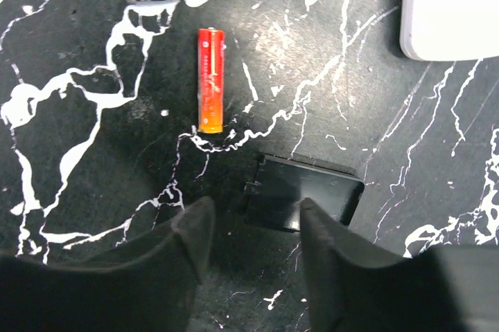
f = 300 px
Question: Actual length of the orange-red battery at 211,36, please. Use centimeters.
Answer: 4.2 cm

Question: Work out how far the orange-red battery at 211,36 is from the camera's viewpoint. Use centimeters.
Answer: 11.9 cm

